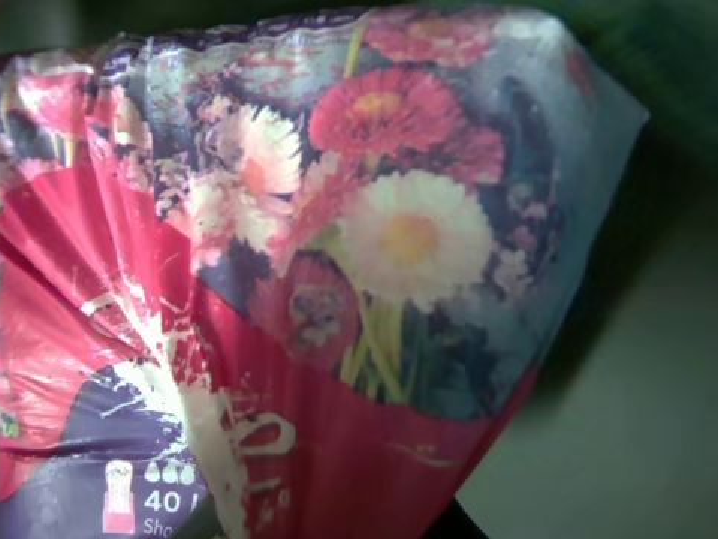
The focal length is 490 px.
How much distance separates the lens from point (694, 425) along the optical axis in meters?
0.14

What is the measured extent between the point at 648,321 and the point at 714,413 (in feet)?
0.10

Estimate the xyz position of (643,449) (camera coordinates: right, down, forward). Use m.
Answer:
(0.080, 0.051, 0.141)

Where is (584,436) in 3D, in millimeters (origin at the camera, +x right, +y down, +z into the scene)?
(64, 48, 143)

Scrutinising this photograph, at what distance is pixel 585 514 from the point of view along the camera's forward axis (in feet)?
0.49

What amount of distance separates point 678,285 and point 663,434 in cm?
4.4

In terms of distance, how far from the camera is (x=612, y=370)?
0.444ft

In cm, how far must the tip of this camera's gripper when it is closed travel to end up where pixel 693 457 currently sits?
11.0

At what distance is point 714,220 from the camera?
12.0cm

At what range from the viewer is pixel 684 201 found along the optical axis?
0.12 meters

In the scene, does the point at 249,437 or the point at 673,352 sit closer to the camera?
the point at 249,437

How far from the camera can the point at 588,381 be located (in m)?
0.14

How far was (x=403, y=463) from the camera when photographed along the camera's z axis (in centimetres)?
7.0

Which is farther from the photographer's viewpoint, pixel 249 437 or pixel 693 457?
pixel 693 457

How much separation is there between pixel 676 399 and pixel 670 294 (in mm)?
30

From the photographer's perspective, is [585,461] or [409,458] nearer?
[409,458]

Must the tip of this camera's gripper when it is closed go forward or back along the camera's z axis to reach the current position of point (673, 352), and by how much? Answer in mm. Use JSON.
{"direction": "forward", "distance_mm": 36}

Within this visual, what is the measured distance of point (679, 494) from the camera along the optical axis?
5.62 inches

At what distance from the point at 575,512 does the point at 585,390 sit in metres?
0.04

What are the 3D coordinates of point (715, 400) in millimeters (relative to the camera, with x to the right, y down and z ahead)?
(93, 34, 133)

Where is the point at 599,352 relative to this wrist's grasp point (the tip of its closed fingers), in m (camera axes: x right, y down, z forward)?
(0.072, -0.012, 0.040)

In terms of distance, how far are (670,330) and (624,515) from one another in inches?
2.38

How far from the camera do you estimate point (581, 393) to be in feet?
0.46

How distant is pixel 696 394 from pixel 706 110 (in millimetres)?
72
